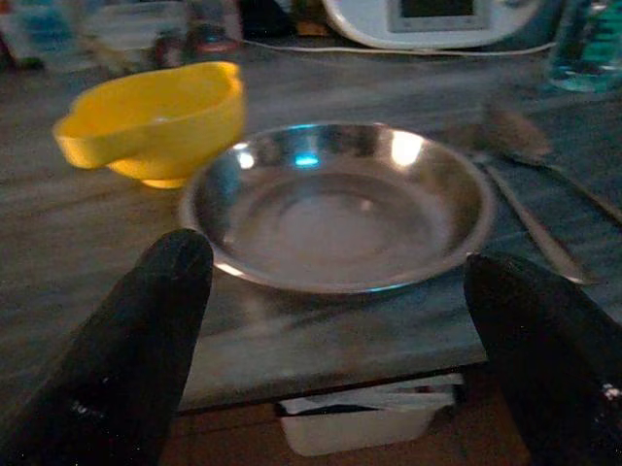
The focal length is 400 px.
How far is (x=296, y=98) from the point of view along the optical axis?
387mm

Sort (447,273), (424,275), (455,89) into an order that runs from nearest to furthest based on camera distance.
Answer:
(424,275), (447,273), (455,89)

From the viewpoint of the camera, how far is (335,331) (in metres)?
0.168

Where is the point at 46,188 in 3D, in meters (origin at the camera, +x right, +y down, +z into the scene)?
(-0.185, -0.029, 0.268)

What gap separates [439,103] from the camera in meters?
0.364

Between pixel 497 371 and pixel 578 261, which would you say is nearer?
pixel 497 371

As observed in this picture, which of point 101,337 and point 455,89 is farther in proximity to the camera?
point 455,89

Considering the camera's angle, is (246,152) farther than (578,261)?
Yes

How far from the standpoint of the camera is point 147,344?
0.064m

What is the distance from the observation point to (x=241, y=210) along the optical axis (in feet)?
0.731

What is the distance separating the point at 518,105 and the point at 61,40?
0.523 m

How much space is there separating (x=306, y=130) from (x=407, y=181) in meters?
0.072

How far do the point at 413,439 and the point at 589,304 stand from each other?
85.7 centimetres

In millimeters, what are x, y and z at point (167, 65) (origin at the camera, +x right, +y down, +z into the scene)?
(-171, -193, 454)

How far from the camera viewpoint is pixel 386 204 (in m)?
0.235

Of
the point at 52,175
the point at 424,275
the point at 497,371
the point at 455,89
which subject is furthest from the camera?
the point at 455,89

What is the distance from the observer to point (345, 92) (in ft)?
1.298

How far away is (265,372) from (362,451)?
75.3 centimetres

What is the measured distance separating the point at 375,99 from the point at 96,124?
0.800 feet

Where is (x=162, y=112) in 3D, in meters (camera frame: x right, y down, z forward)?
(-0.112, -0.088, 0.287)

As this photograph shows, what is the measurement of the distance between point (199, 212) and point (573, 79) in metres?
0.386

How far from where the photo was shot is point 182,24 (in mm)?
436

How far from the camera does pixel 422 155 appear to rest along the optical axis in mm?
241
